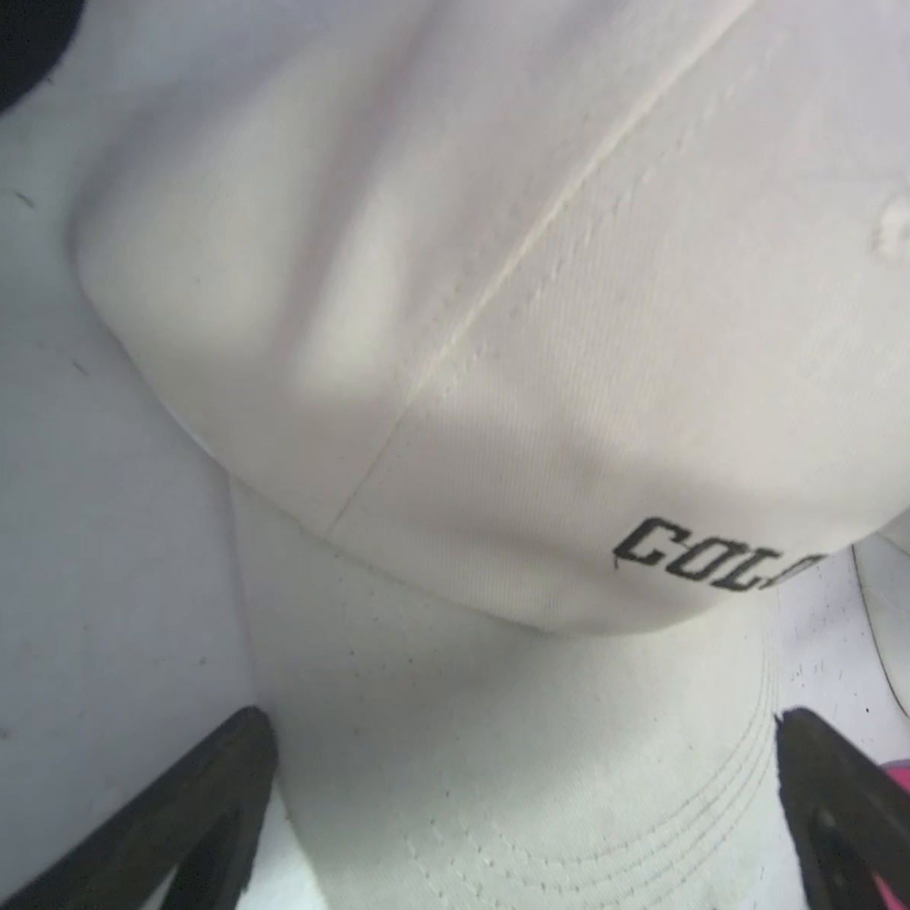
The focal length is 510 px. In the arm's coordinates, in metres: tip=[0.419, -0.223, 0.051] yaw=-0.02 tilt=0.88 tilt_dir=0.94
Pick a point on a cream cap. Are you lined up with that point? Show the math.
Cream cap: at (523, 315)
Spot straight below the gripper: (456, 704)
Offset right in the picture ≈ -0.022 m (as if seen from straight overhead; perspective puts the point's pixel right of the landing spot)
Offset up in the picture ≈ 0.062 m
Picture right, in the arm's axes = (cos(yaw), sin(yaw)) = (cos(-0.02), sin(-0.02)) = (1.000, -0.020)
Picture up, in the arm's axes = (-sin(yaw), cos(yaw)) = (0.020, 1.000)
Move = offset right * picture right + offset up * picture up = -0.022 * (1.000, -0.020) + 0.062 * (0.020, 1.000) = (-0.021, 0.062) m
New position = tip + move = (0.419, -0.223) + (-0.021, 0.062) = (0.398, -0.161) m
Distance to move = sqrt((-0.021)^2 + 0.062^2) = 0.065 m
Lined up (within 0.02 m)? 0.065 >= 0.02, so no
